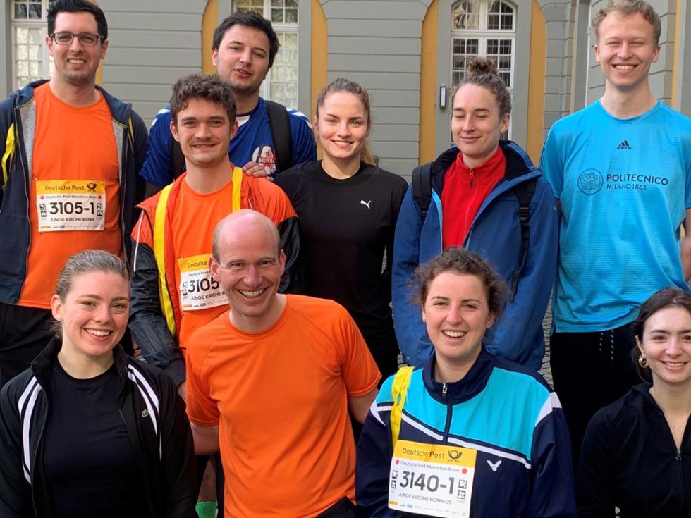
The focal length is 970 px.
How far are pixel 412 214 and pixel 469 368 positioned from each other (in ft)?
2.27

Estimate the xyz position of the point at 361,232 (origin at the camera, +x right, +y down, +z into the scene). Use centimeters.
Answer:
(6, -9, 347)

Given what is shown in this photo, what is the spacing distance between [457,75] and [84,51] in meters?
15.1

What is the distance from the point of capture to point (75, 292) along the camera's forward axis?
2.87 m

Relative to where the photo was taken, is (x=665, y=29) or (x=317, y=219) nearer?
(x=317, y=219)

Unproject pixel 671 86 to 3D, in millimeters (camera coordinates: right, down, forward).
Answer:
(3970, -2104, 11894)

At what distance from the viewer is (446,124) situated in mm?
18084

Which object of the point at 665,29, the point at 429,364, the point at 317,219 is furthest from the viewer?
the point at 665,29

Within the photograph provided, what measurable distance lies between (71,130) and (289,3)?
49.8 feet

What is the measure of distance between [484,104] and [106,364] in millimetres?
1477

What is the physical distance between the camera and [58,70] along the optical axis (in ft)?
12.0

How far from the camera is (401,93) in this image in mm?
17846

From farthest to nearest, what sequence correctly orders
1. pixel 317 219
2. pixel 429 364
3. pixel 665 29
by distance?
pixel 665 29 → pixel 317 219 → pixel 429 364

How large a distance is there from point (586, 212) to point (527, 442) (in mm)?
916

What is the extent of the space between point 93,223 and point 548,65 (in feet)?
50.6

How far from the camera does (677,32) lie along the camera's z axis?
11.6 metres

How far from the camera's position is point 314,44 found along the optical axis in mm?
17841

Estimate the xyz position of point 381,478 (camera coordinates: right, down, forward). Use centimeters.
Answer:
(11, 65, 288)

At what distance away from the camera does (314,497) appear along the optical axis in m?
2.94

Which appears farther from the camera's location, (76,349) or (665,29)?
(665,29)

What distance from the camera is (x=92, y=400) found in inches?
113

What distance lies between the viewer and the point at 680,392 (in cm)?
292
